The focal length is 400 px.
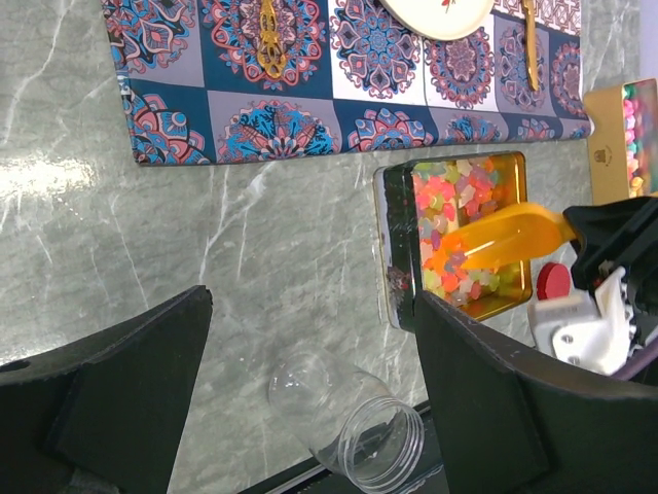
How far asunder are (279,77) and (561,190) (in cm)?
44.8

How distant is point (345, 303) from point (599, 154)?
473 mm

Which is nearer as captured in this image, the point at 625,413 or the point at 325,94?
the point at 625,413

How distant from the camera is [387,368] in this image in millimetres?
427

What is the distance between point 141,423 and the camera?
9.6cm

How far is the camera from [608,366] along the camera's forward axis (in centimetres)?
25.7

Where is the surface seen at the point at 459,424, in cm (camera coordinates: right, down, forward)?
(3.2, 4.3, 9.9)

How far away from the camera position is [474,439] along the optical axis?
0.088 metres

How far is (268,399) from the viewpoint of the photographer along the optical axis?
0.358 metres

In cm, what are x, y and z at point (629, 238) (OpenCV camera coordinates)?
(22.6, -0.9, 29.8)

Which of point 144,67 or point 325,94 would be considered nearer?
point 144,67

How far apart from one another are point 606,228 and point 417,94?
0.219 meters

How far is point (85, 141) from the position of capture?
275 millimetres

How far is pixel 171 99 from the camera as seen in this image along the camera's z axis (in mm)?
296

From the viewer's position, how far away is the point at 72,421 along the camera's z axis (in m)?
0.071

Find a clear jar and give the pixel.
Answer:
(344, 422)

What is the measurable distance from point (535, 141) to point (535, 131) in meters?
0.024

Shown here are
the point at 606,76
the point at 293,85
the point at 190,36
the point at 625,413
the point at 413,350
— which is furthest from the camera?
the point at 606,76
